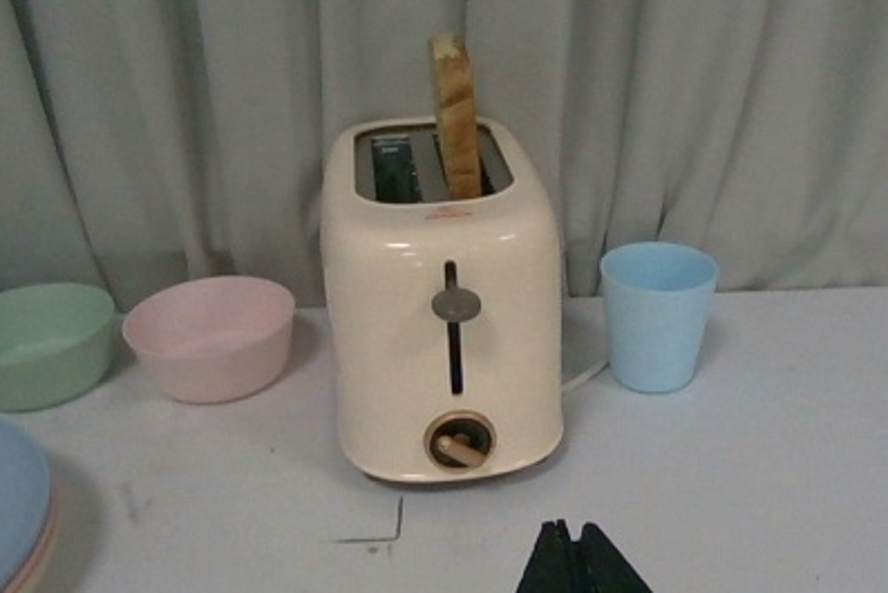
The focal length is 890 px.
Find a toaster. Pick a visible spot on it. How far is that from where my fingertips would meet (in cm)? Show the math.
Where the fingertips would meet: at (532, 540), depth ≈ 10.0 cm
Toaster: at (444, 285), depth ≈ 45.0 cm
Forward = object depth - fingertip depth = 45.0 - 10.0 = 35.0 cm
Right of the fingertips ≈ -1.7 cm
Down from the fingertips ≈ -5.0 cm
Total distance = √(forward² + right² + down²) = √(35.0² + (-1.7)² + (-5.0)²) = 35.4 cm
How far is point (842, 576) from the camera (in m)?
0.457
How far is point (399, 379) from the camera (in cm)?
47.3
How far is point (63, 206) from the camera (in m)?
0.661
